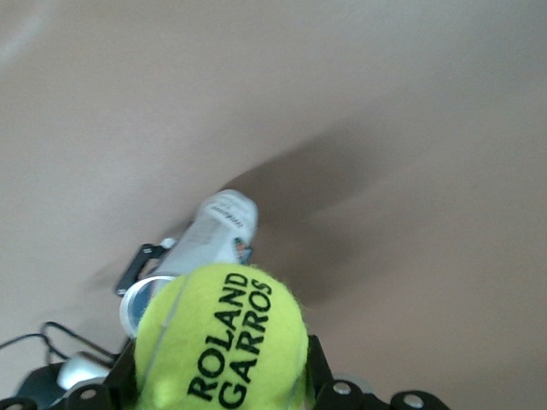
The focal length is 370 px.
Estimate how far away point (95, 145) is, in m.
0.470
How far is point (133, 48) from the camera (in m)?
0.414
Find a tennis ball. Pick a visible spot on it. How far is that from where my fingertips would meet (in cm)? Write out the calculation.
Where the fingertips would meet: at (225, 350), depth ≈ 16.4 cm
Tennis ball: at (221, 350), depth ≈ 11.0 cm
Ahead = object depth - fingertip depth = 11.0 - 16.4 = -5.4 cm
Right of the fingertips ≈ 0.2 cm
Down from the fingertips ≈ -1.9 cm
Straight-line distance = √(ahead² + right² + down²) = √((-5.4)² + 0.2² + (-1.9)²) = 5.7 cm
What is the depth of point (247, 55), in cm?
39.5
